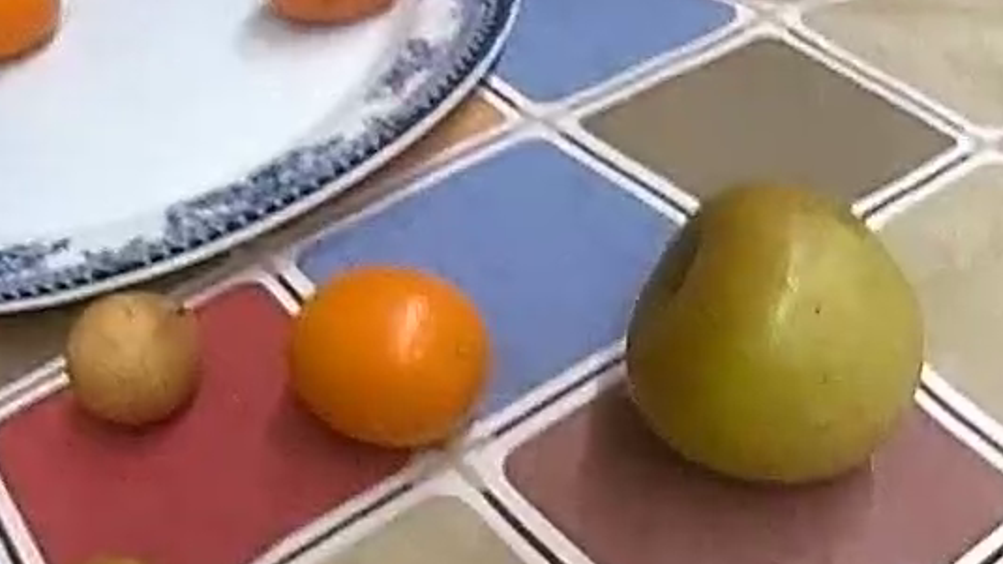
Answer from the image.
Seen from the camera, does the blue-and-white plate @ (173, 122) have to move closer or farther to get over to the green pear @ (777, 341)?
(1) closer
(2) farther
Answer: 1
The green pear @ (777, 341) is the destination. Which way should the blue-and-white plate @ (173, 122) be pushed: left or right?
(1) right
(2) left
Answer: 1
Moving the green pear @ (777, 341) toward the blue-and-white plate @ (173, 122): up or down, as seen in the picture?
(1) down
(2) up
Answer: 2
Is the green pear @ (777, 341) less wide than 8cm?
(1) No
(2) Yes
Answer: 2
